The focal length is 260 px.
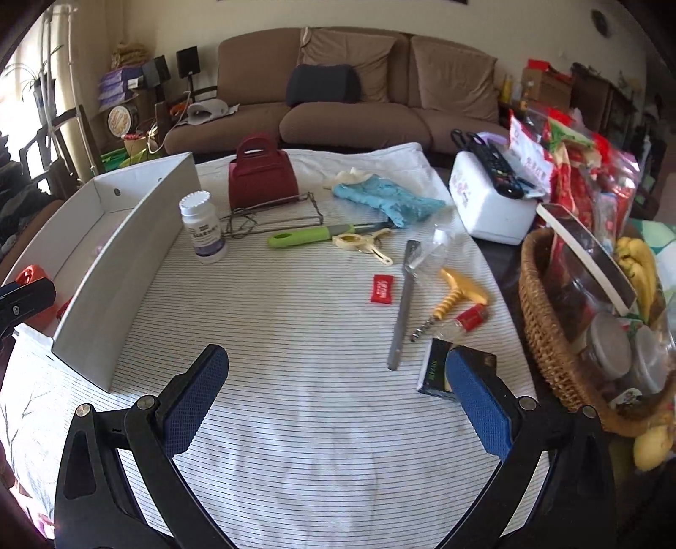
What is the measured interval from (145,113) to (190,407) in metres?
2.12

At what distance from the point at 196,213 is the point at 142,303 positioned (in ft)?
0.49

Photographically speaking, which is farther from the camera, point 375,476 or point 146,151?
point 146,151

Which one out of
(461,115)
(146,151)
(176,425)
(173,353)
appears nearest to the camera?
(176,425)

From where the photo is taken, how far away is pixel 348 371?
240 millimetres

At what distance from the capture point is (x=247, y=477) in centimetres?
16.2

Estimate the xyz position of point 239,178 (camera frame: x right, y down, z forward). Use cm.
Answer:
(-15.6, -15.2, 38.7)

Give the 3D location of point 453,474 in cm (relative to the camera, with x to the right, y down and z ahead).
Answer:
(10.4, 17.7, 16.1)

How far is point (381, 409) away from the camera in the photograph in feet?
0.69

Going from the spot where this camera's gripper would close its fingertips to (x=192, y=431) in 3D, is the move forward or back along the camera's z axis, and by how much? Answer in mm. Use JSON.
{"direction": "back", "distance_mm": 58}

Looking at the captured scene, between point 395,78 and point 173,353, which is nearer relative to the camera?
point 173,353

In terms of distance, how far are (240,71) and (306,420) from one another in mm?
1794

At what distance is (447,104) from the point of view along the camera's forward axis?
46.93 inches

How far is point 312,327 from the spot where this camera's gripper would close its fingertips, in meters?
0.15

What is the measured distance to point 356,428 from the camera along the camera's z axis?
0.657 ft

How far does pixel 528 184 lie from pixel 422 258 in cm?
20.0

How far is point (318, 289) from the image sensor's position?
1.023 feet

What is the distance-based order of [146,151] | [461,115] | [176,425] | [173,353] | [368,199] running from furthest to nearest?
[461,115] → [146,151] → [368,199] → [173,353] → [176,425]

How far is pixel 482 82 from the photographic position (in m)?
1.09

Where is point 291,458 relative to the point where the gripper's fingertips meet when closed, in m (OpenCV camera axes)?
(-0.038, 0.122, 0.050)

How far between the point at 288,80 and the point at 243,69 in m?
0.32

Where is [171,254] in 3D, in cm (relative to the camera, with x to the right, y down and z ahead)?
(-25.9, -2.8, 35.5)

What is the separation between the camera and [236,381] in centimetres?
22.8

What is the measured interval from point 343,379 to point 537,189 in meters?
0.37

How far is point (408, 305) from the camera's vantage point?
0.29 metres

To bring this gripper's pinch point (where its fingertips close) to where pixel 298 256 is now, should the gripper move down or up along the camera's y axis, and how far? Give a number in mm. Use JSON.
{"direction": "up", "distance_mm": 57}
